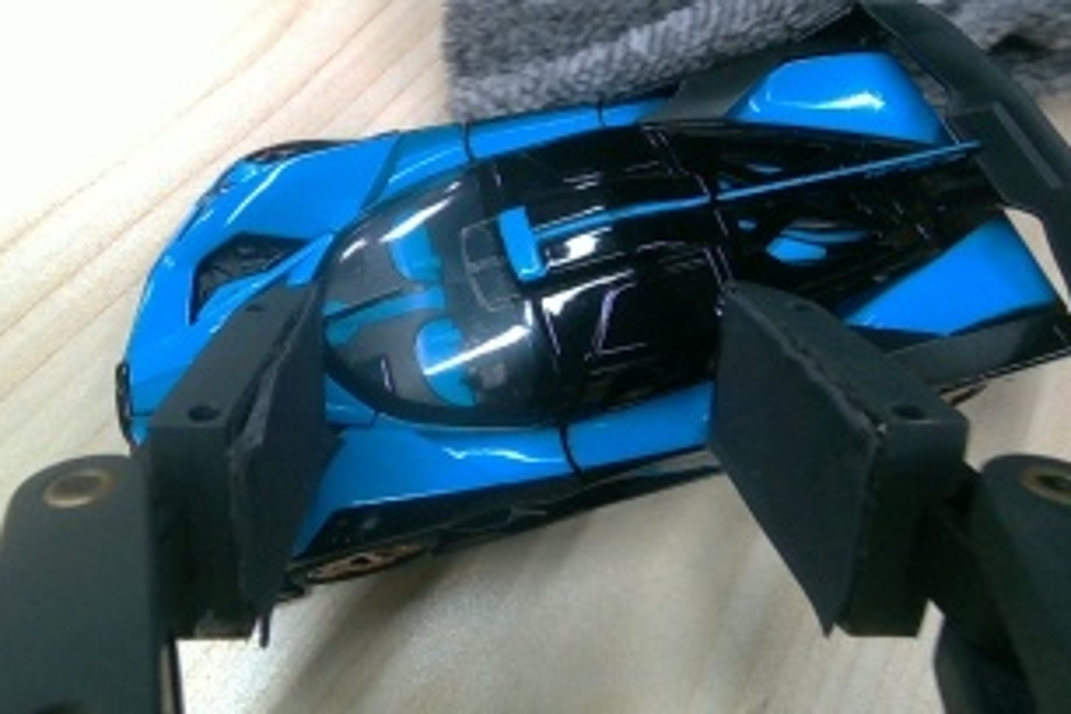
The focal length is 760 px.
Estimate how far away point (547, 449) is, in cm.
10.2
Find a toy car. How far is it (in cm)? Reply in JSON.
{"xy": [516, 250], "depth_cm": 9.4}
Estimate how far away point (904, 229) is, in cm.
11.3
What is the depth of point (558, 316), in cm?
9.1
